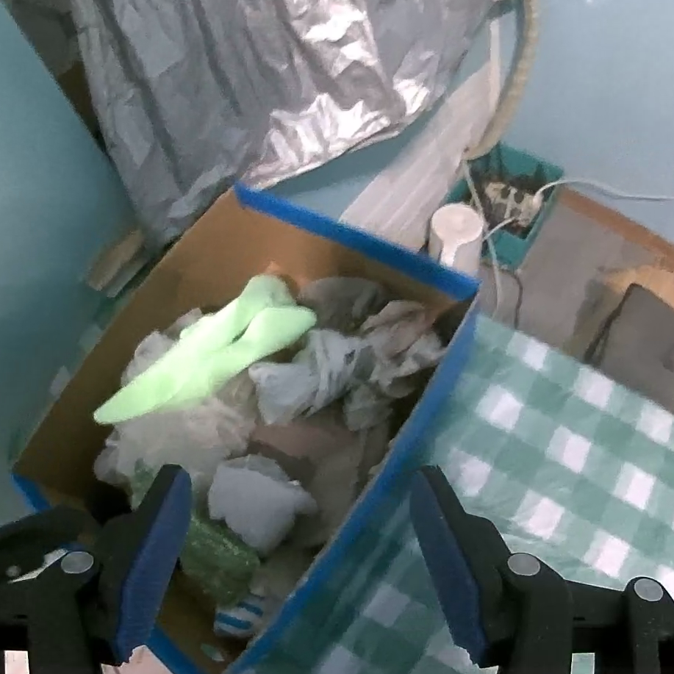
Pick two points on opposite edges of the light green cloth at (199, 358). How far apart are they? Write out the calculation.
Actual span ≈ 3.9 cm
Endpoints: (181, 335), (220, 386)
Span in the image = √((220 − 181)² + (386 − 335)²) = 64 px
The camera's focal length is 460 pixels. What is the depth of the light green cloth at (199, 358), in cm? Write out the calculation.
Depth = focal length × actual span / span in the image = 460 × 3.9 / 64 = 28.0 cm
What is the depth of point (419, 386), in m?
0.30
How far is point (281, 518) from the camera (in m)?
0.24
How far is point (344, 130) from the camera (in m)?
0.51
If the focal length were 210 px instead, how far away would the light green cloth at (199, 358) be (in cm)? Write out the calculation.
Depth = focal length × actual span / span in the image = 210 × 3.9 / 64 = 12.8 cm
